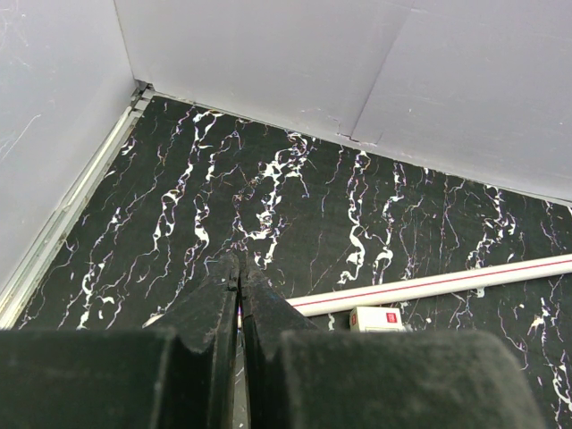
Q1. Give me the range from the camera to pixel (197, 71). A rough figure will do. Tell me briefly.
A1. About 620mm.

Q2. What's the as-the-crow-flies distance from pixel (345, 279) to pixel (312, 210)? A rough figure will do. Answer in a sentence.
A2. I'd say 113mm.

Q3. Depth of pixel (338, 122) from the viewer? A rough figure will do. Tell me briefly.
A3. Around 642mm.

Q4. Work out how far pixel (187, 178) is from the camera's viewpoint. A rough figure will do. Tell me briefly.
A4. 581mm from the camera.

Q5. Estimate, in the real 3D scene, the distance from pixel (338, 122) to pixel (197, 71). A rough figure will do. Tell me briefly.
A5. About 244mm apart.

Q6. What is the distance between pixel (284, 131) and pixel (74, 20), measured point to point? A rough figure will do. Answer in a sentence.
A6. The distance is about 347mm.

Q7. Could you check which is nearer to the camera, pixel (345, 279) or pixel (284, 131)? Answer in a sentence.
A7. Pixel (345, 279) is nearer the lens.

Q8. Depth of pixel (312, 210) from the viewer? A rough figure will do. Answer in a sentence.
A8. I'd estimate 583mm.

